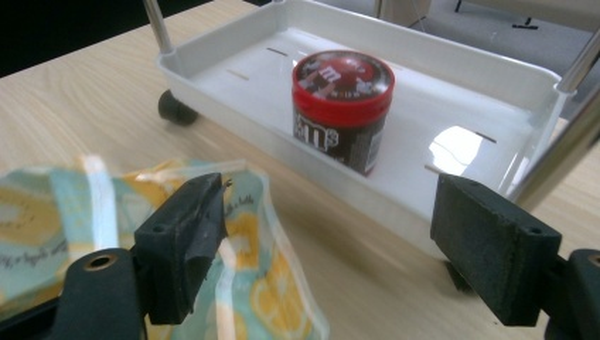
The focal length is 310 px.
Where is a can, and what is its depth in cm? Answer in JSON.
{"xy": [343, 106], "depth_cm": 18.1}
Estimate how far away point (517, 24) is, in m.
1.773
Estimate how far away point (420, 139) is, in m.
0.268
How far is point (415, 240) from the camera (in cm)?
18.9
